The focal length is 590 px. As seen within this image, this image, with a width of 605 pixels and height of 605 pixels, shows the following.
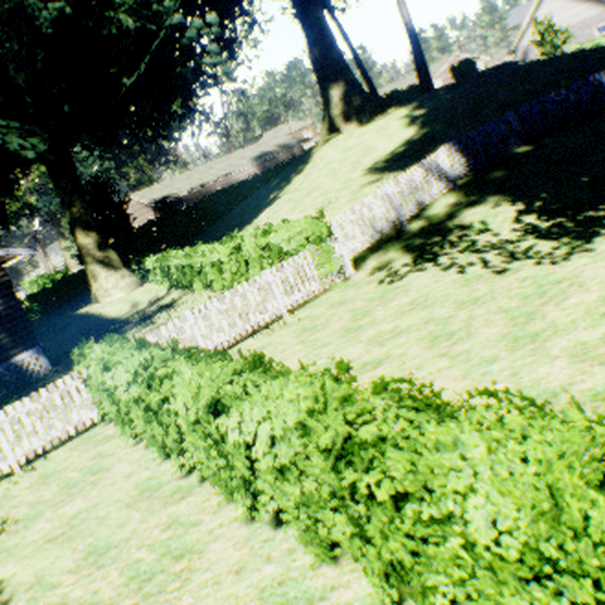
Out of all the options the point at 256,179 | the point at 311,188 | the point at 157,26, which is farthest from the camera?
the point at 256,179

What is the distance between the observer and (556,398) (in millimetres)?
7911

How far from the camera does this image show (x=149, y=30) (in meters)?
21.8

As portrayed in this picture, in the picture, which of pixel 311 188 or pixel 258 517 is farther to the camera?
pixel 311 188

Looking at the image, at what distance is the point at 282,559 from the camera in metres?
6.66

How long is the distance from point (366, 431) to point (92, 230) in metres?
28.6

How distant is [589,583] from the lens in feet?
11.0

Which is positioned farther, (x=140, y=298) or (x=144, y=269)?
(x=144, y=269)

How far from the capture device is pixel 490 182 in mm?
19104

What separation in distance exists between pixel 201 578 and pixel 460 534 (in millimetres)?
3640

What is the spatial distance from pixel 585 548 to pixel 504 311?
805cm

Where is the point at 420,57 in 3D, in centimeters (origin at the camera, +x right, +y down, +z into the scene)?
(675, -1481, 3610)

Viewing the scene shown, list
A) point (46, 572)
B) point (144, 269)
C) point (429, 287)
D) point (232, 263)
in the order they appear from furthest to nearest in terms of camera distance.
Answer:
1. point (144, 269)
2. point (232, 263)
3. point (429, 287)
4. point (46, 572)

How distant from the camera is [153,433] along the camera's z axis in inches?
385

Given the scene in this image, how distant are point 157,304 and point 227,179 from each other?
130 ft

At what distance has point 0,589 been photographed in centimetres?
792

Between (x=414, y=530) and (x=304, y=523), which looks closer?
(x=414, y=530)

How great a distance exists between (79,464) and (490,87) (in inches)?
1054

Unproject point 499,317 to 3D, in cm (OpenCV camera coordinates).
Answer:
(320, 19, 1088)

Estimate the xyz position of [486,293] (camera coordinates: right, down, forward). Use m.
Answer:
(3.39, -0.24, 12.23)

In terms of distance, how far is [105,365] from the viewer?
33.8ft

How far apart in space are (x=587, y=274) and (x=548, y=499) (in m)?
8.63

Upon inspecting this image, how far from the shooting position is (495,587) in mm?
4272
